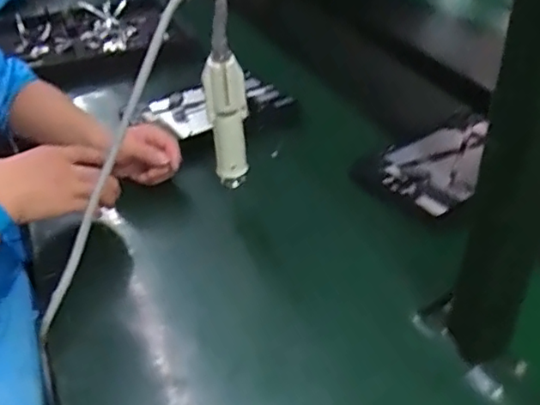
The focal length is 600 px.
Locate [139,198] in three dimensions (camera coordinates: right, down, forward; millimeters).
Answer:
(-175, -5, 804)

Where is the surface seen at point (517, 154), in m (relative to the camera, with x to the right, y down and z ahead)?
(0.183, -0.035, 0.456)

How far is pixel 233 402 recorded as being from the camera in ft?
1.80

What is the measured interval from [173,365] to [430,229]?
0.34 meters

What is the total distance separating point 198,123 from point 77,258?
37.4cm

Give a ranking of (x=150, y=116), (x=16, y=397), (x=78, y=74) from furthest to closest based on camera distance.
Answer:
(x=78, y=74) > (x=150, y=116) > (x=16, y=397)

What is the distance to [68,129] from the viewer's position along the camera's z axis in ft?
3.46

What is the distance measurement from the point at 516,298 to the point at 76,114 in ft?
2.58

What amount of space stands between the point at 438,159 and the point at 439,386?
14.63 inches

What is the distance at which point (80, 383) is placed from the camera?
0.57 metres

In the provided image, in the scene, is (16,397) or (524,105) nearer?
(524,105)

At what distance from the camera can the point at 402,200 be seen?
0.76 metres

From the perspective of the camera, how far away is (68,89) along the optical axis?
42.84 inches

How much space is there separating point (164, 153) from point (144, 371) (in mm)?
308

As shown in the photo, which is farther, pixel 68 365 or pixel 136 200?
pixel 136 200

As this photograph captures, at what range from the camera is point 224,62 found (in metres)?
0.64

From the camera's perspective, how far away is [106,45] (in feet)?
4.17

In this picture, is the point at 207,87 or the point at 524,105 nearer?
the point at 524,105

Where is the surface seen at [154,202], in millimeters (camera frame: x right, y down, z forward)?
(-153, 1, 798)

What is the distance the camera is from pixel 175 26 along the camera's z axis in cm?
129.1

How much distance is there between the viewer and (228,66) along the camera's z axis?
642 mm

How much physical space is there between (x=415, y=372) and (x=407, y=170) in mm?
309

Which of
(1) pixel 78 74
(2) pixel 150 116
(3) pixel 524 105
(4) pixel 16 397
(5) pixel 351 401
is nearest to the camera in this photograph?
(3) pixel 524 105
